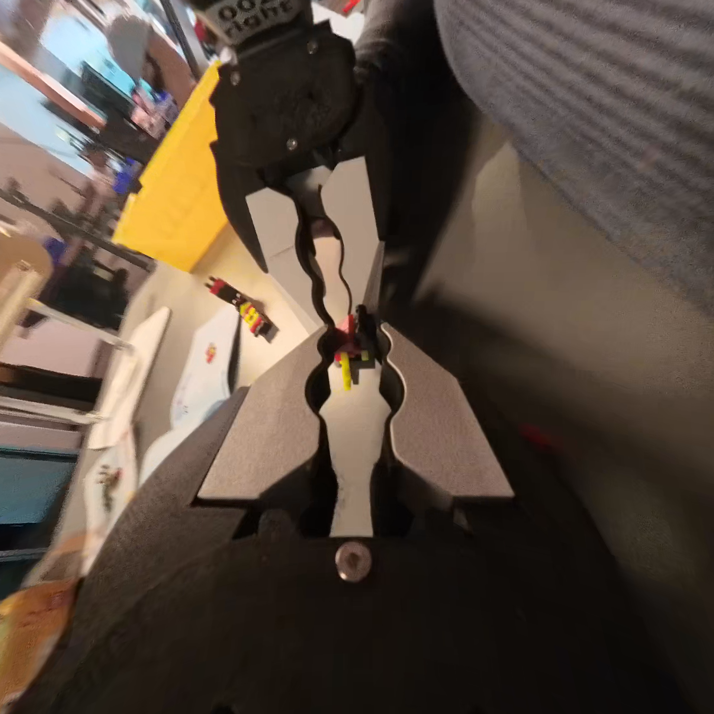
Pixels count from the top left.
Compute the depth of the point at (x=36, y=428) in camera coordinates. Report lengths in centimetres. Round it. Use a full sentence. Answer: The camera is separated from the point at (x=36, y=428) by 326 centimetres.
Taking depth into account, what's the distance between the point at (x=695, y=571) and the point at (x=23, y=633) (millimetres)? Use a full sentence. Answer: The point at (x=695, y=571) and the point at (x=23, y=633) sit about 482 millimetres from each other.
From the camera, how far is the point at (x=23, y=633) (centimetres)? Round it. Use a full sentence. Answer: Along the camera's viewing axis, the point at (x=23, y=633) is 27 centimetres out.
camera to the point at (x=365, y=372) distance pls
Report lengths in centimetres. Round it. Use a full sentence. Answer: The estimated depth of the point at (x=365, y=372) from the camera is 18 centimetres.
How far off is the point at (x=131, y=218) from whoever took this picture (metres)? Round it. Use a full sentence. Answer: The point at (x=131, y=218) sits 0.42 metres from the camera.
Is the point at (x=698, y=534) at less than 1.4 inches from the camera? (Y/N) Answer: N
